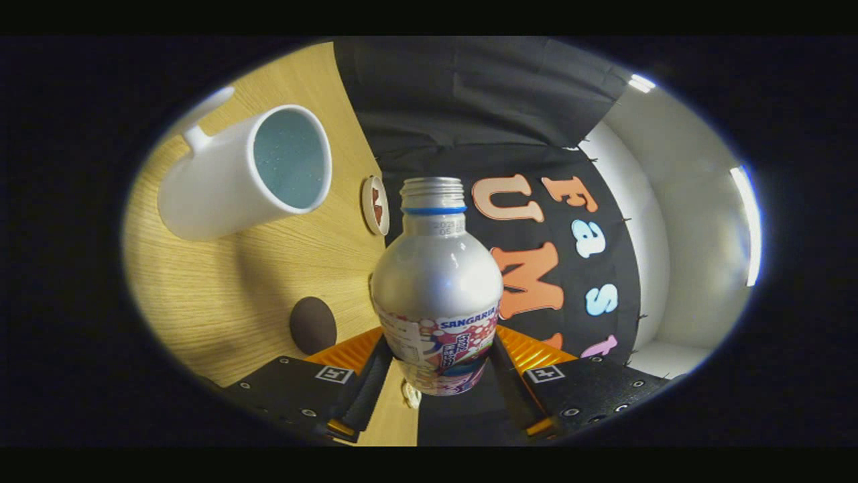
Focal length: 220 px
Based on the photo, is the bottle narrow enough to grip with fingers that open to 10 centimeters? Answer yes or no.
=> yes
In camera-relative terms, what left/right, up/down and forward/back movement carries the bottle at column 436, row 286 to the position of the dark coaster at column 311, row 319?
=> left: 16.3 centimeters, then down: 8.8 centimeters, then forward: 15.6 centimeters
